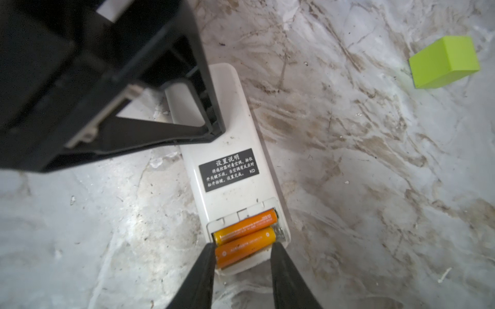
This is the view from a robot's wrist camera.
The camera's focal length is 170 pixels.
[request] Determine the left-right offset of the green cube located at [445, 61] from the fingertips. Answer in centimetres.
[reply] About 17.2 centimetres right.
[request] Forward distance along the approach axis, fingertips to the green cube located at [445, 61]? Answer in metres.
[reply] Something like 0.100 metres.
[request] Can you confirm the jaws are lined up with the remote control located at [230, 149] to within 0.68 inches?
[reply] no
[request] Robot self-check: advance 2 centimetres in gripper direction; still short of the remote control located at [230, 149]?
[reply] yes
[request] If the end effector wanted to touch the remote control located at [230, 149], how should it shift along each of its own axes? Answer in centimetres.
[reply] It's 0.7 centimetres left, 3.7 centimetres up and 4.3 centimetres forward.
